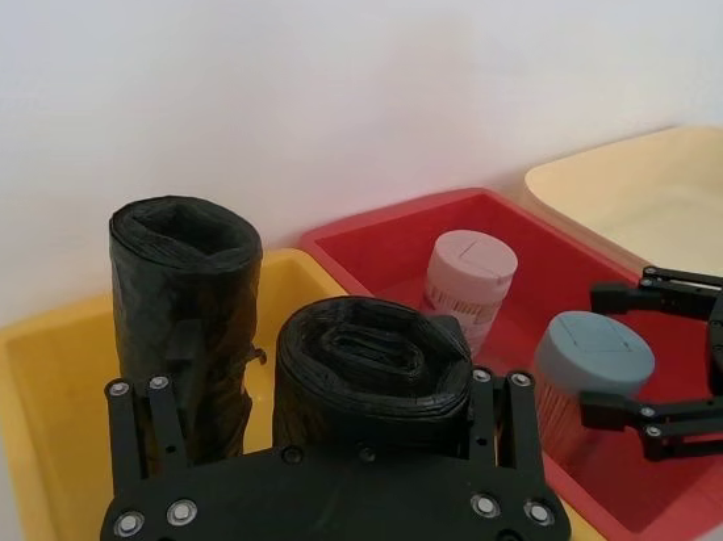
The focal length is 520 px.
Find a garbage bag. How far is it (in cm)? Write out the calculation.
Position in the image: (373, 373)
Edges: (277, 369), (469, 379)
Size in pixels = sqrt((469 - 277)^2 + (379 - 369)^2) = 192 px
Actual size: about 5.3 cm
Distance from the camera = focal length * actual size / size in pixels = 520 * 5.3 / 192 = 14.4 cm
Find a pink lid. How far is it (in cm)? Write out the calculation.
Position in the image: (473, 265)
Edges: (432, 254), (510, 278)
Size in pixels = sqrt((510 - 432)^2 + (278 - 254)^2) = 82 px
Actual size: about 4.8 cm
Distance from the camera = focal length * actual size / size in pixels = 520 * 4.8 / 82 = 30.4 cm
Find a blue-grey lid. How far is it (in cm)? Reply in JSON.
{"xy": [586, 351], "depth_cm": 25.4}
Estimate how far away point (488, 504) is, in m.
0.11
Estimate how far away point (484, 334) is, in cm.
34.1
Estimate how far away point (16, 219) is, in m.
0.23
